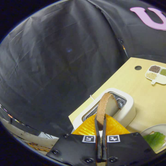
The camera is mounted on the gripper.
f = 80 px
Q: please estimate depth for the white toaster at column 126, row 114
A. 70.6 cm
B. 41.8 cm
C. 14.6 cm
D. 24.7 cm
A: C
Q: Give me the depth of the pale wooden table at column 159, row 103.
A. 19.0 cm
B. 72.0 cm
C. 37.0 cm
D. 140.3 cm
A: A
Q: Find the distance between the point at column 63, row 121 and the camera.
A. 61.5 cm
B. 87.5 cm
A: B
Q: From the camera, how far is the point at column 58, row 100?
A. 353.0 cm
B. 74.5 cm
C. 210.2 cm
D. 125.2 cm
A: B
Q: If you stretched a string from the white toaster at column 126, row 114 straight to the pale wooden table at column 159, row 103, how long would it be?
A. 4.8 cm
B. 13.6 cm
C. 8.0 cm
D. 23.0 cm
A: D
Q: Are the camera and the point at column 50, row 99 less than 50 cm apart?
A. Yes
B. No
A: B
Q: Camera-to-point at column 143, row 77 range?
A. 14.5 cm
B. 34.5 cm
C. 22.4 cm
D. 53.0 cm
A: B
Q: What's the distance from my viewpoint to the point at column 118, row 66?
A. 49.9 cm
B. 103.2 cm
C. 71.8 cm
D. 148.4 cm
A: C
